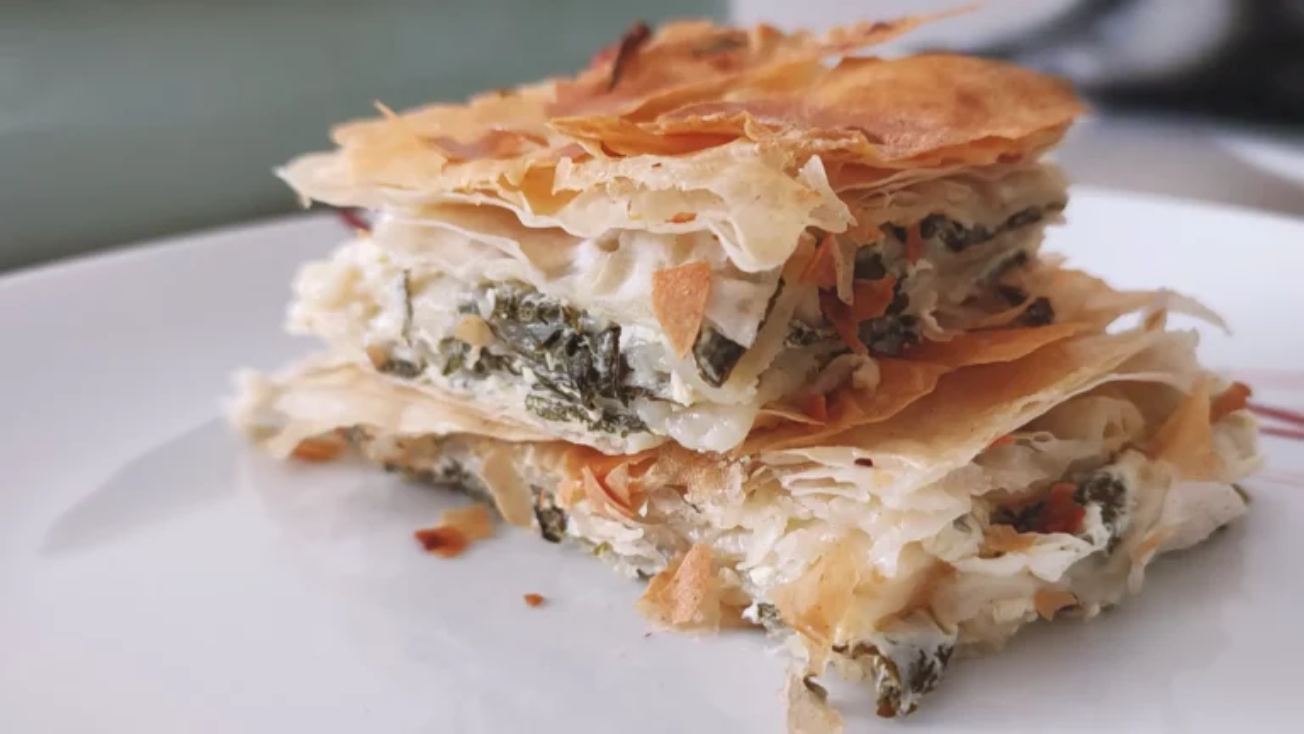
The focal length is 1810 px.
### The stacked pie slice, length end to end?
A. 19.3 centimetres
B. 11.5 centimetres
B. 11.5 centimetres

